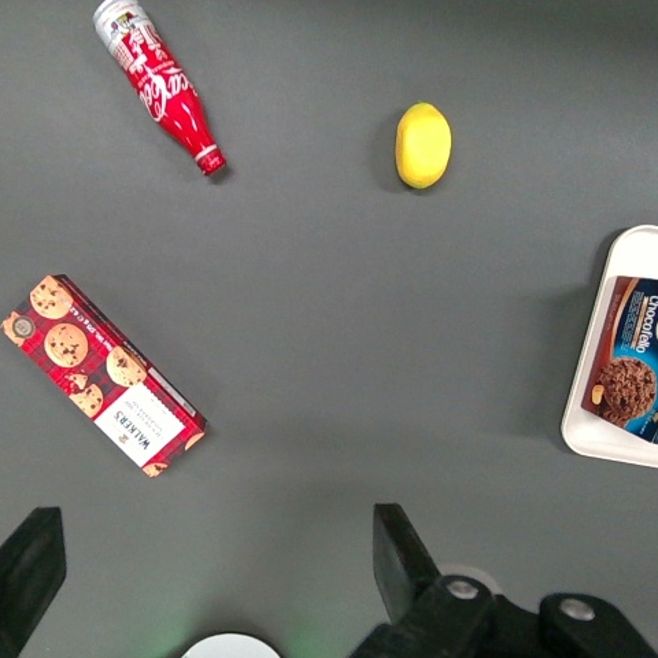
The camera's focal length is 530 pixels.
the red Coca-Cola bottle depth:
48.8 centimeters.
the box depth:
49.6 centimeters.
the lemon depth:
50.3 centimeters.
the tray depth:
55.8 centimeters.
